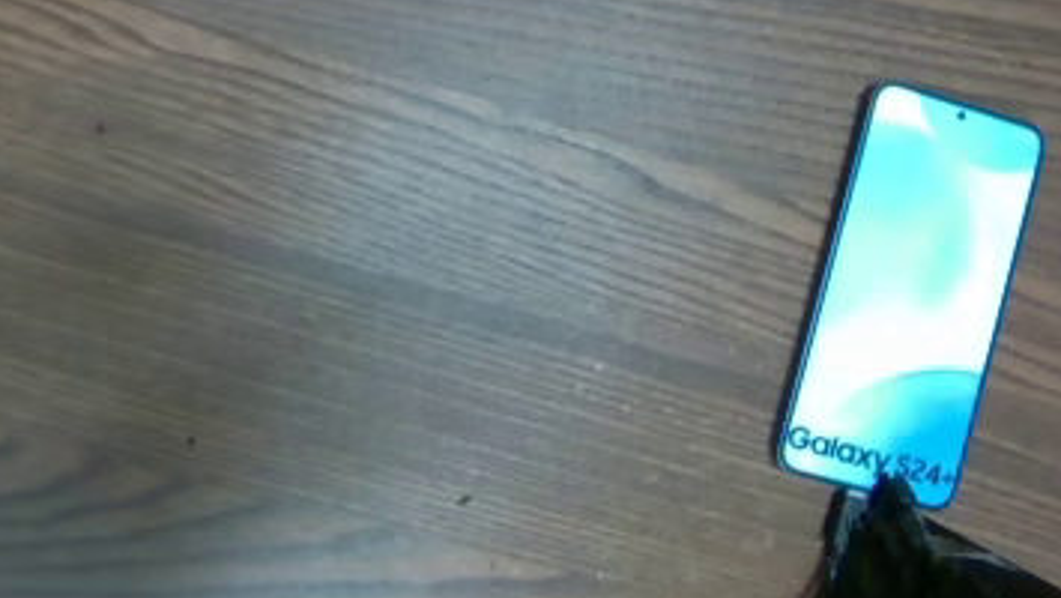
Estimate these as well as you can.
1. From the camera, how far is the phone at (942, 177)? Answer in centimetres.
38.0 centimetres or so.
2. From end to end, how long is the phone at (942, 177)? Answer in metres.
Roughly 0.156 metres at its longest.
